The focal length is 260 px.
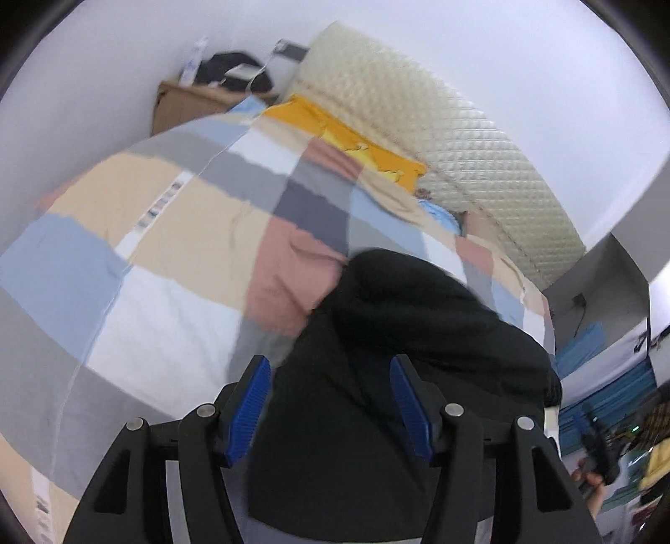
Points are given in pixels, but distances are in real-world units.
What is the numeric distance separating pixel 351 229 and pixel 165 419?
0.52 meters

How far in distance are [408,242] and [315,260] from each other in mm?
344

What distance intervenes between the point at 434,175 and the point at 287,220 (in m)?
0.81

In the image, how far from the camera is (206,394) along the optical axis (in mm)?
243

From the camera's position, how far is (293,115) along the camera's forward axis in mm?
721

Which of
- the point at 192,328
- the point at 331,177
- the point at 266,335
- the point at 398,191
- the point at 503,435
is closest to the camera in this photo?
the point at 503,435

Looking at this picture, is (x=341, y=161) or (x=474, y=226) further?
(x=474, y=226)

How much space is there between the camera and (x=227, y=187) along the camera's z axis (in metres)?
0.45

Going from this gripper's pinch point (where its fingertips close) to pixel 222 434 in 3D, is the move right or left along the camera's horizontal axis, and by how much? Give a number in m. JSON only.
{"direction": "left", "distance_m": 0.034}

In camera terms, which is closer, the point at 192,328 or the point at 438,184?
the point at 192,328

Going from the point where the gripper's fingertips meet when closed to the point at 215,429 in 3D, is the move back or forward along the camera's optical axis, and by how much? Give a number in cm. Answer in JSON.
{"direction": "back", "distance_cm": 6.2}

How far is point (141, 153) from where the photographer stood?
1.243ft

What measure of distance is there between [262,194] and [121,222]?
0.29 m

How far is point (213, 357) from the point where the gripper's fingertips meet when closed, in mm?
201

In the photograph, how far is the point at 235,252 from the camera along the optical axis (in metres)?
0.38

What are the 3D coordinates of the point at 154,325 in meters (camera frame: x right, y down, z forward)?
(-0.211, 0.040, 0.252)

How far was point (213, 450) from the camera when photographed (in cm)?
6.1

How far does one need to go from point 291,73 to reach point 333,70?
0.879 feet

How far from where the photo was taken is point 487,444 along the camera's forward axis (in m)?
0.06

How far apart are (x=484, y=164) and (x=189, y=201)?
1113 millimetres

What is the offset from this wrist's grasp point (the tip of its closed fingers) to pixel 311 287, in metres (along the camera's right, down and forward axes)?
(-0.033, -0.041, 0.292)

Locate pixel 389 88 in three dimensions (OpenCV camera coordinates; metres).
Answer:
(0.231, -0.817, 0.775)

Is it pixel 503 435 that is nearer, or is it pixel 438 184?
pixel 503 435

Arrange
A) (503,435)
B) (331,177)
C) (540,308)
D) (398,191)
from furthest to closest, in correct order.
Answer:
(540,308) > (398,191) > (331,177) > (503,435)

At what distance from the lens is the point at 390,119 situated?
86.5 centimetres

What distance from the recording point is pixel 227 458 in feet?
0.20

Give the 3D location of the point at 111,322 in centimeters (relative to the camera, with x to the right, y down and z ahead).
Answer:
(-26.2, 3.6, 22.1)
